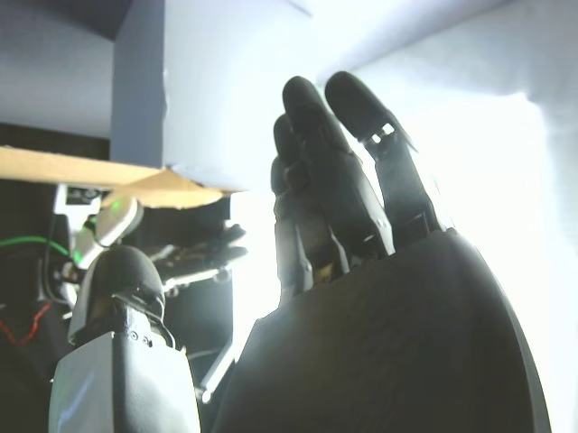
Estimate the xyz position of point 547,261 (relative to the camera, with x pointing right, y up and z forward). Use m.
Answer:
(0.187, -0.024, 0.231)

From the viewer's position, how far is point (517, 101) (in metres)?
0.25

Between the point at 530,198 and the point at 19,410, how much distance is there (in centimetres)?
107.6

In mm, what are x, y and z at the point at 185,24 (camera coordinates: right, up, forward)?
(-86, 144, 205)

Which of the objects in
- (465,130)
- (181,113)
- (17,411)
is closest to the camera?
(181,113)

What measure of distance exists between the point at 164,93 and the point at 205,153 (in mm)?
45

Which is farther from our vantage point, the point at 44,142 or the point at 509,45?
the point at 44,142

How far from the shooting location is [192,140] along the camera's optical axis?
0.685ft

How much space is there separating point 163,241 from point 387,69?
71.1 centimetres

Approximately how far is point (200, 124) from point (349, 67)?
266mm

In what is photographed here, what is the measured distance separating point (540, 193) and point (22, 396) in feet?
3.50

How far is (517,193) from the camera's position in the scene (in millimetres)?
248

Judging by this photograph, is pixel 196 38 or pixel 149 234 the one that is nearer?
pixel 196 38

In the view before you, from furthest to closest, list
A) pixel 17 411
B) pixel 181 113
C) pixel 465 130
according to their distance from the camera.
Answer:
1. pixel 17 411
2. pixel 465 130
3. pixel 181 113

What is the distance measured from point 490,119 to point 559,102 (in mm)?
50

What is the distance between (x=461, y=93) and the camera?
288 mm

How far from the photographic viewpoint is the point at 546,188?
23.2 centimetres

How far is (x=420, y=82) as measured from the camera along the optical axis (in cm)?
32.5

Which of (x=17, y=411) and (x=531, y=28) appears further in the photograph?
(x=17, y=411)

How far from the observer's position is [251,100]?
243mm

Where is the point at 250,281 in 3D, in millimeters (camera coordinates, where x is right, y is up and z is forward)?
(-120, -107, 613)

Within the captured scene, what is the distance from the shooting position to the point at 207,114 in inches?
8.53

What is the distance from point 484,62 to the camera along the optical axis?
0.27 meters
